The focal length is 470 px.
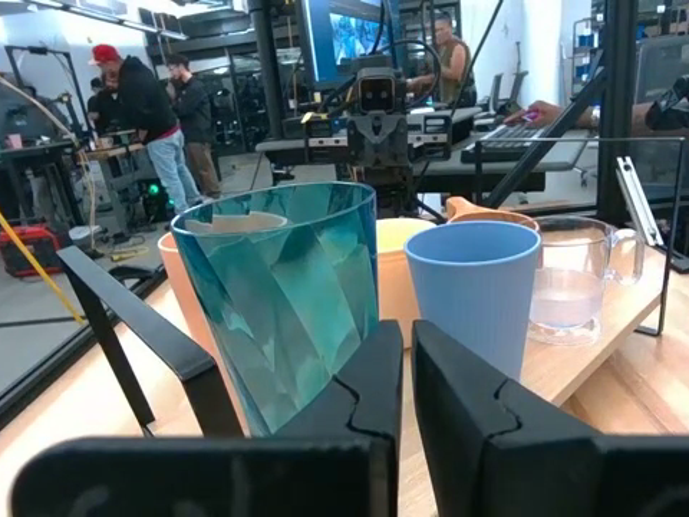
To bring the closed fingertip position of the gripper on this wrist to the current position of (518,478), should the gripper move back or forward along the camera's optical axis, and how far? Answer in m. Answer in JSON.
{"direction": "back", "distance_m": 0.060}

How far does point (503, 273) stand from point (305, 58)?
3.405 ft

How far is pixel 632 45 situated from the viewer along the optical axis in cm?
65.7

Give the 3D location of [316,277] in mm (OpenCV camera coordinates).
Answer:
(-11, 8, 180)

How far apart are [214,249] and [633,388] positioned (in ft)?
1.136

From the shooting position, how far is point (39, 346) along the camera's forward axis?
2.589 meters

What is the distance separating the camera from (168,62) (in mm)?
4059

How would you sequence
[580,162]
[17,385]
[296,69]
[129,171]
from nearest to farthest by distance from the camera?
1. [17,385]
2. [580,162]
3. [296,69]
4. [129,171]

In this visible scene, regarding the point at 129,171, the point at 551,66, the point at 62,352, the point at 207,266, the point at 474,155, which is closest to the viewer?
the point at 207,266

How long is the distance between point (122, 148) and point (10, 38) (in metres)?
1.208

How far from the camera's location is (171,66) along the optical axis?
13.261ft

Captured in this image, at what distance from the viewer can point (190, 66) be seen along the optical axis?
4417 mm

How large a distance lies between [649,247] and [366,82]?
17.58 inches

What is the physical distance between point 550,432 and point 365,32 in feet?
4.231

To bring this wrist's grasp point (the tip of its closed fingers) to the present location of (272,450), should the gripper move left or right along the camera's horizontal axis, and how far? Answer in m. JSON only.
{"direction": "left", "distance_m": 0.020}

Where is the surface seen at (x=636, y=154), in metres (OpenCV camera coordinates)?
(0.462, -0.165, 0.712)

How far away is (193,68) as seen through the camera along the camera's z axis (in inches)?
173.99

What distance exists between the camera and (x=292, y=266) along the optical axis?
0.577 ft

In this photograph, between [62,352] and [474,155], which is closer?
[62,352]

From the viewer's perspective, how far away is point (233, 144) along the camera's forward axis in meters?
4.561

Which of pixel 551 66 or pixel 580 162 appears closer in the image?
pixel 580 162

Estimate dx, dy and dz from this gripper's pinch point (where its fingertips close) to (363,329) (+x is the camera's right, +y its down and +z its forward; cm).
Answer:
(-0.6, 1.1, 9.5)

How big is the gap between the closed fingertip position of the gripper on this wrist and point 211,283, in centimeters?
10.2

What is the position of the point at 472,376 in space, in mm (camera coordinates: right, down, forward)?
(21, 19, 74)

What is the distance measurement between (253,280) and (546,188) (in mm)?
937

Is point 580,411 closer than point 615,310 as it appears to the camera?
Yes

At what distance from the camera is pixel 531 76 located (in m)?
3.801
